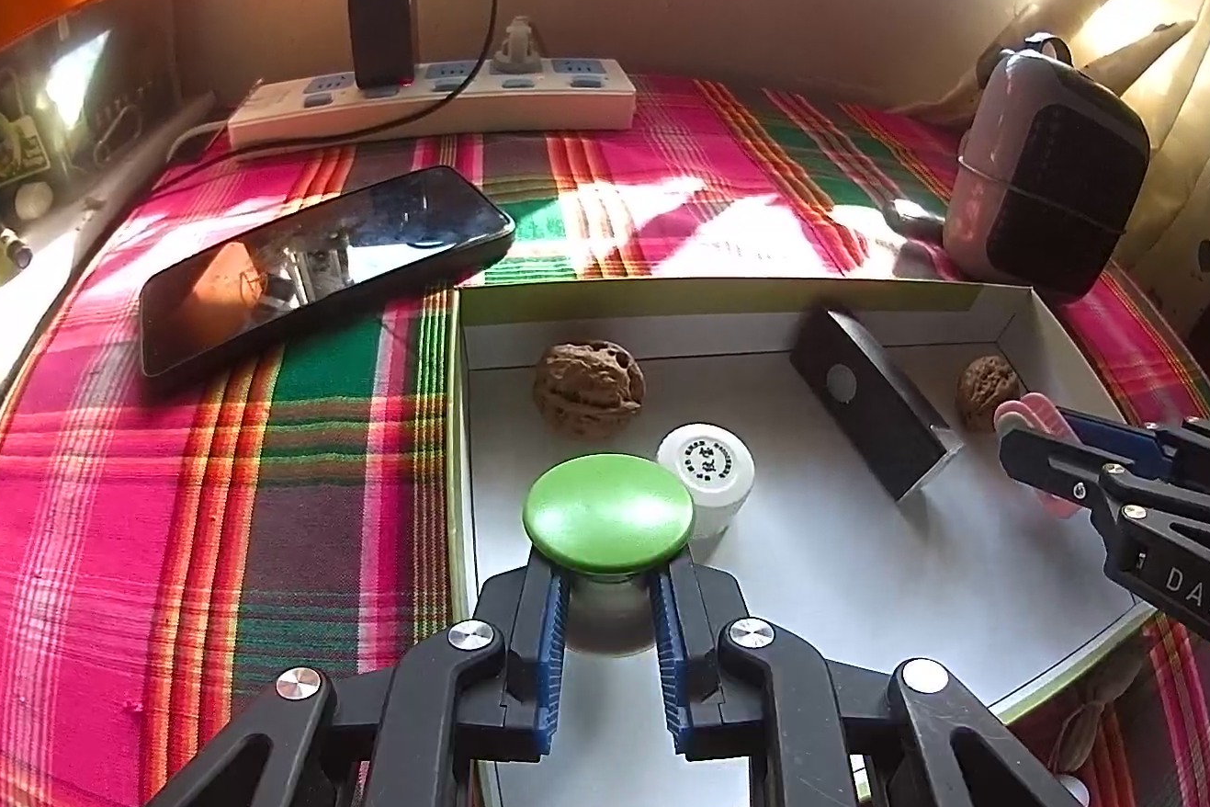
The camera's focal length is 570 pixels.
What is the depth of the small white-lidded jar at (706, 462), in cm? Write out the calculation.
True size ≈ 2.9 cm
Edges: (690, 423), (731, 522)
Size in the image = √((731 − 690)² + (522 − 423)²) = 107 px
Depth = focal length × true size / size in the image = 570 × 2.9 / 107 = 15.4 cm
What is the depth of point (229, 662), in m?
0.11
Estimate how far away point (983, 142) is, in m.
0.22
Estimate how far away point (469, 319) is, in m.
0.17
